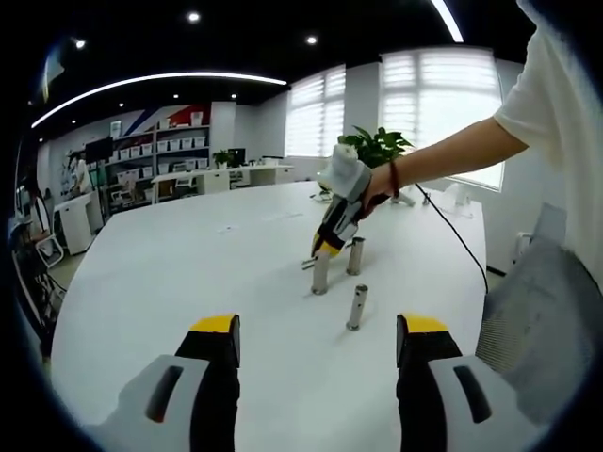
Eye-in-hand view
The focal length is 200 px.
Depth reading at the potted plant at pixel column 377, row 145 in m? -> I'd estimate 0.85 metres.
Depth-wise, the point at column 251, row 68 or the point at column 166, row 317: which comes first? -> That would be the point at column 166, row 317.
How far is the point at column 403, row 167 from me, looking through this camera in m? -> It's 0.28 metres away.
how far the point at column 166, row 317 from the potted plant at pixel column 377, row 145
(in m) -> They're about 0.97 metres apart.
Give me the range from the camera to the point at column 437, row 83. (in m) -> The camera is 1.67 metres from the point at column 437, row 83.
